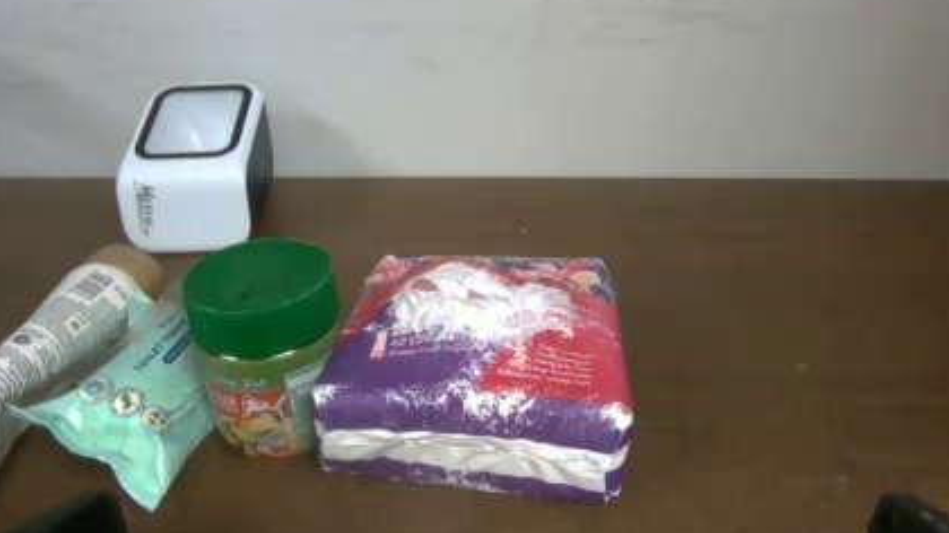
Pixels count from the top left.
(1) To line up the gripper with the green lid, which way, left or right, should the green lid be moved in the camera's view?
Solution: right
(2) Which side of the green lid do I nudge, right or left, so it ends up farther from the middle of the image?
Solution: right
